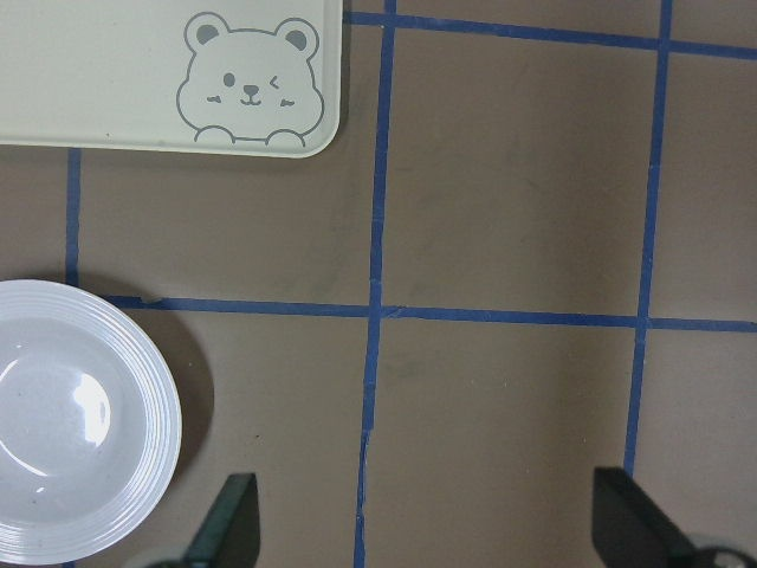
Prompt: The distance from the gripper fingertips to the white round plate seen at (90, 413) is what?
Response: 380 mm

